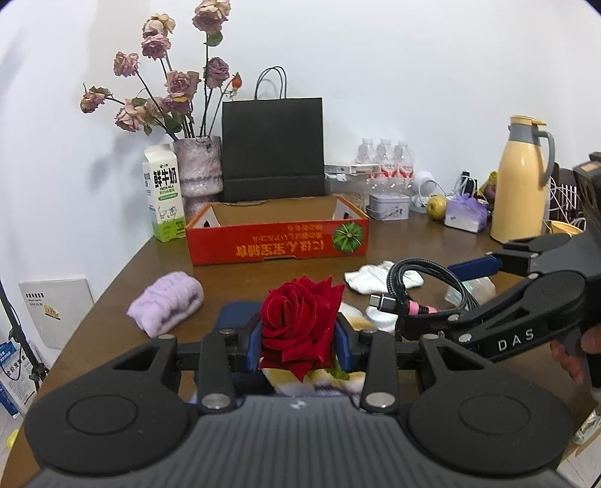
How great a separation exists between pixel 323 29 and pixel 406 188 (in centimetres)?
55.8

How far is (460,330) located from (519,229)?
555mm

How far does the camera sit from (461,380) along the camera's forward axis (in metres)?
0.060

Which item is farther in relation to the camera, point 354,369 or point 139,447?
point 354,369

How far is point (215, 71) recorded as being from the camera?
0.492 m

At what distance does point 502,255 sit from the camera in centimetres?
20.0

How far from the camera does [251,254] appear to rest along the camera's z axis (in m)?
0.486

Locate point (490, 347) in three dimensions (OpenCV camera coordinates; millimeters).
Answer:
(98, 50, 113)

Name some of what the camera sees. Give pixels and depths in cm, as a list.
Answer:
- milk carton (163,193): 59.1 cm

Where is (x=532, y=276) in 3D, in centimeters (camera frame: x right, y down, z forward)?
(15.1, 1.7, 13.5)

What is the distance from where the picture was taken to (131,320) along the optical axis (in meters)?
0.322

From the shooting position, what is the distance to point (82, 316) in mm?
801

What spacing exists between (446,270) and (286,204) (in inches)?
19.58

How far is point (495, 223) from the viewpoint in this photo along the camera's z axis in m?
0.566

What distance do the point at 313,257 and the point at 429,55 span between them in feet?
2.681

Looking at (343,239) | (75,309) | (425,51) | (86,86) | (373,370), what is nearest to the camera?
(373,370)

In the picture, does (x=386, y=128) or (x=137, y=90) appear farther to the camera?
(x=386, y=128)

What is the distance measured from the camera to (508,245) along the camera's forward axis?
20.5 centimetres
